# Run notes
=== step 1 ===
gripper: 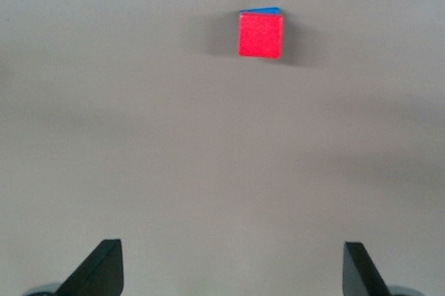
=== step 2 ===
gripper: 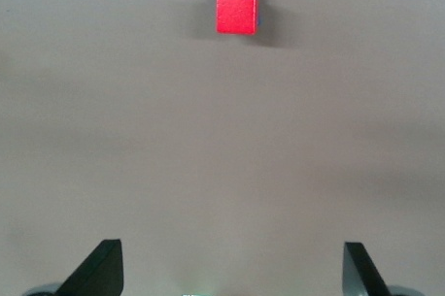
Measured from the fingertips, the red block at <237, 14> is 14.3 inches away.
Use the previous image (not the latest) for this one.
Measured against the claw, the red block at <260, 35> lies right.
